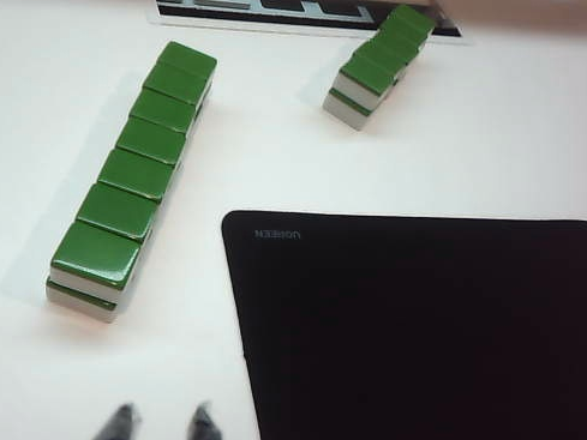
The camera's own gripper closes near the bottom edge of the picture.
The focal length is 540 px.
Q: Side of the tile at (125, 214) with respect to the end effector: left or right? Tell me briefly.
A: Left, judging by the image.
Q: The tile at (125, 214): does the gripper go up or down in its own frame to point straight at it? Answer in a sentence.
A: Move the gripper down.
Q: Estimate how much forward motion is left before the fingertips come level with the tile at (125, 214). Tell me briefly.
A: About 8.9 inches.
